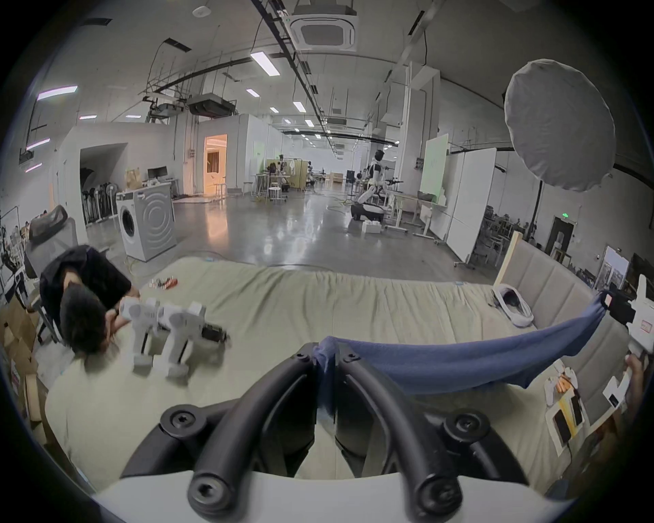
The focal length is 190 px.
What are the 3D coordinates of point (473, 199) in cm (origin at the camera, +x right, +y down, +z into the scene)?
(216.8, -93.3, 223.0)

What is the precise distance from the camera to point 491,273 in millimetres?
2328

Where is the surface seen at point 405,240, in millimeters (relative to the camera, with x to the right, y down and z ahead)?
(1374, -382, 3196)

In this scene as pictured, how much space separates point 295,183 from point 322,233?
13.070 ft

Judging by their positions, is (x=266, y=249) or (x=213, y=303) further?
(x=266, y=249)

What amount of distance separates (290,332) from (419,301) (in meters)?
0.561

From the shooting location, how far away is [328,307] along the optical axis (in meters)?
0.693

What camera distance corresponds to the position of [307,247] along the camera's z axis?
2498 millimetres

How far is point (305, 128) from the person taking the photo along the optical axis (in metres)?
5.885

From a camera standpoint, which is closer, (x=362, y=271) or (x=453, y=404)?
(x=453, y=404)

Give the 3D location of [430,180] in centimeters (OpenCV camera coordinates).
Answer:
(212.7, -169.2, 337.5)

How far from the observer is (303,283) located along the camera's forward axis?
2.708 ft

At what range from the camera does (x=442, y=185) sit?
3.247 m

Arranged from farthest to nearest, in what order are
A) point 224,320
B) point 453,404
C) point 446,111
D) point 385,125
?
point 385,125, point 446,111, point 224,320, point 453,404

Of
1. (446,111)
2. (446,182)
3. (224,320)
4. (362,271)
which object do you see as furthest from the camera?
(446,111)

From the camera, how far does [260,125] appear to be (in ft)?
18.335

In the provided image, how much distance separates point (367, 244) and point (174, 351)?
2.683 m

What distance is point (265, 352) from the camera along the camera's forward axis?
484 mm

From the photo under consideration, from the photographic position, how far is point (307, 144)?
5.924m

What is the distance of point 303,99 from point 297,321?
7.324m

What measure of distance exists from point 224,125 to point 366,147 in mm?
4940

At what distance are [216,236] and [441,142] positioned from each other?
4354 mm
